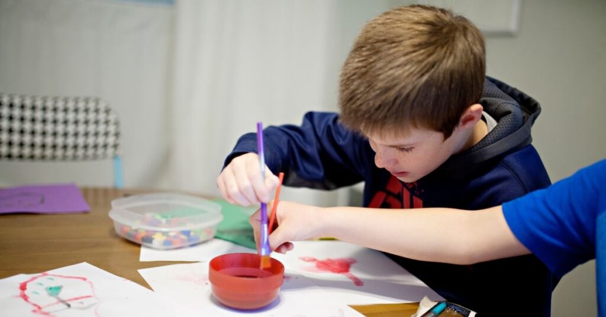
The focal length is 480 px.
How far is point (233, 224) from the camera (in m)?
0.963
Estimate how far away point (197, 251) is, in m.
0.813
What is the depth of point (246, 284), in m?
0.598
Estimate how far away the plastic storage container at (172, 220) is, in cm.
84.0
